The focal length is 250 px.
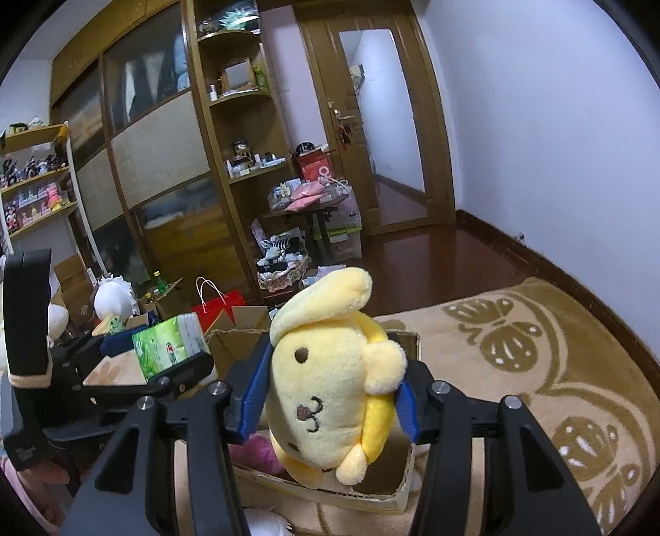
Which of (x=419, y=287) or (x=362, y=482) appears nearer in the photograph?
(x=362, y=482)

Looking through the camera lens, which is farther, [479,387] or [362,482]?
[479,387]

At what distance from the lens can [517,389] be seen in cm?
21.1

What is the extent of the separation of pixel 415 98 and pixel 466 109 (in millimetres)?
388

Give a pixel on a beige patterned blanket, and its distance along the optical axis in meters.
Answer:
[536,371], 0.220 meters

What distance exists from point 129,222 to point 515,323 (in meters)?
1.775

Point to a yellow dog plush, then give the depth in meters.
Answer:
[330, 392], 0.085 meters

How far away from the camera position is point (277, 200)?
4.041 feet

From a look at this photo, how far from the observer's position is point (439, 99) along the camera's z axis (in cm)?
143.7

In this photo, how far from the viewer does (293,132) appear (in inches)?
60.88

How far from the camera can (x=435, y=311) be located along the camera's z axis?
38.8cm

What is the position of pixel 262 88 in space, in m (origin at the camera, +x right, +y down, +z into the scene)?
(-0.357, -0.995, 1.070)

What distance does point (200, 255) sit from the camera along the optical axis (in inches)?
54.64

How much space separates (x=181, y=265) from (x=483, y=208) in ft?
6.696

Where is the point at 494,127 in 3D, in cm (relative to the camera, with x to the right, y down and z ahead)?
(96.1, -85.7, 107.0)

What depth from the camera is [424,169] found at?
5.599 ft

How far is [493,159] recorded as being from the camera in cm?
120.4

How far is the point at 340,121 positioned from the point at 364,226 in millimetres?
806

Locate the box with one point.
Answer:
[406, 487]

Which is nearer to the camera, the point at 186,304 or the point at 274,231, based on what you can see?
the point at 186,304
